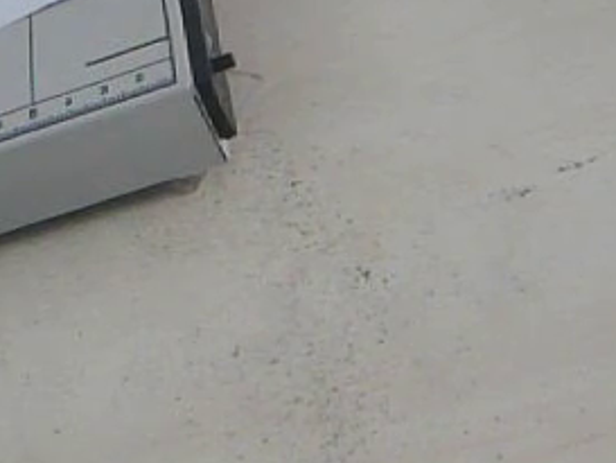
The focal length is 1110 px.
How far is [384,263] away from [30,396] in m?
0.10

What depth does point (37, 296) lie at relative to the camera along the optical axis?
306mm

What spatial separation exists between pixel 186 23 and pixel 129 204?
0.05 m

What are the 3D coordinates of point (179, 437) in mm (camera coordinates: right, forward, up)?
(-31, 268, -50)

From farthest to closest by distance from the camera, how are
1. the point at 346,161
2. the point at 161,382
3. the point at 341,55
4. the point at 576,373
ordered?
the point at 341,55 > the point at 346,161 > the point at 161,382 > the point at 576,373

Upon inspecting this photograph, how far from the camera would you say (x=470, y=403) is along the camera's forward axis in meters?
0.25

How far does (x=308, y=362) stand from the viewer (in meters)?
0.27

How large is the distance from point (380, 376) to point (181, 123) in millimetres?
86

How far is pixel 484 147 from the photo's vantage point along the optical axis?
29.4 cm

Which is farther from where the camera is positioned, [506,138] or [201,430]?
[506,138]

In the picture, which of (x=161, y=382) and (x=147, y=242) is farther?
(x=147, y=242)

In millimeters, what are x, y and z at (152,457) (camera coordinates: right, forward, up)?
(-38, 266, -55)

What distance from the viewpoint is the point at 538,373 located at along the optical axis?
253mm

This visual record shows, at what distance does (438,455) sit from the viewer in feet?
0.81

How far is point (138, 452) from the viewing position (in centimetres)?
26.8

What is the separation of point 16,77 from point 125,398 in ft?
0.31

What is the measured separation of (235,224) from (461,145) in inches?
2.51

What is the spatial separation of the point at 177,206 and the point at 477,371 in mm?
102

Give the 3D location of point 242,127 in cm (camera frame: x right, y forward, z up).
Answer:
(-1.9, 32.2, 3.0)

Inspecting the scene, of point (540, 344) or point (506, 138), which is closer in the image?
point (540, 344)

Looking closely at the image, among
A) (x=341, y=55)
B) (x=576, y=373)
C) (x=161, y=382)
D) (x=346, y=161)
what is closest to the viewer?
(x=576, y=373)

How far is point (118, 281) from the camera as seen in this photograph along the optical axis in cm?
30.2

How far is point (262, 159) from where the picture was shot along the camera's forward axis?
0.31m
